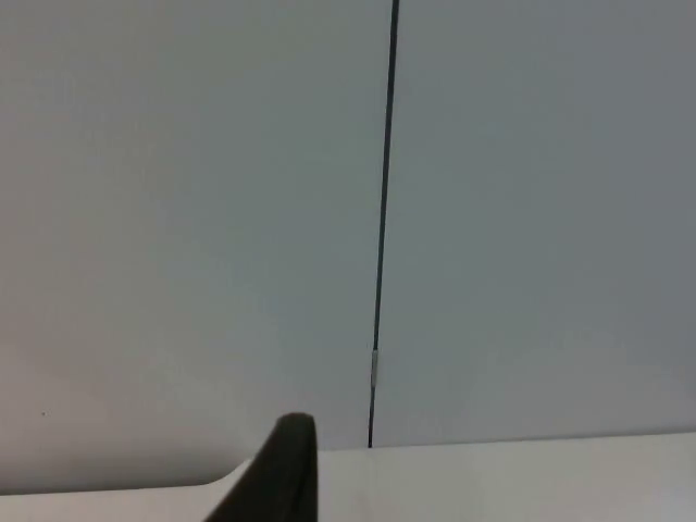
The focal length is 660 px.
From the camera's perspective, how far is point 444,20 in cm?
36.9

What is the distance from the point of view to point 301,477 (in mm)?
91

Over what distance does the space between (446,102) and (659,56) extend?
12.7 cm

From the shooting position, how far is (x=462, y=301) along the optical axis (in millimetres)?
519

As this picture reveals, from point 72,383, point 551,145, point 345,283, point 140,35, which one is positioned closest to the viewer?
point 140,35

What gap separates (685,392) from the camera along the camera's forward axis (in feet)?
2.04

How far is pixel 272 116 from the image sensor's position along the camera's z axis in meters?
0.40

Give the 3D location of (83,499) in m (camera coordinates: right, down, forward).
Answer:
(-0.240, 0.201, 0.610)

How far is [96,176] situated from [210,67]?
0.351ft

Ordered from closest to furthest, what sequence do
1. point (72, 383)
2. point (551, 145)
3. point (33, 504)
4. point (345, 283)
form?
1. point (551, 145)
2. point (345, 283)
3. point (72, 383)
4. point (33, 504)

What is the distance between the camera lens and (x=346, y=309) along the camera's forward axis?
0.52m

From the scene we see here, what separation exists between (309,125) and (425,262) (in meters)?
0.14

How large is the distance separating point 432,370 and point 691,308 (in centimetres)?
21.5

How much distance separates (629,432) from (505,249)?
295 mm

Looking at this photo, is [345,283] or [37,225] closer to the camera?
[37,225]

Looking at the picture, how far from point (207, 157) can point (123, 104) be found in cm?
5.6

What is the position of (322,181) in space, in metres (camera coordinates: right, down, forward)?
(-0.016, -0.065, 0.433)

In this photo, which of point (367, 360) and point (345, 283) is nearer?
point (345, 283)

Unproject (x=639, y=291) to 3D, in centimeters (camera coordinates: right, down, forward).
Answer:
(23.1, 1.0, 52.8)

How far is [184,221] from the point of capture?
1.473ft

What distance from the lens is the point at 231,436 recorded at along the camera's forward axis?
620 millimetres

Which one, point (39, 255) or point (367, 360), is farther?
point (367, 360)

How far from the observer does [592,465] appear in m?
0.64
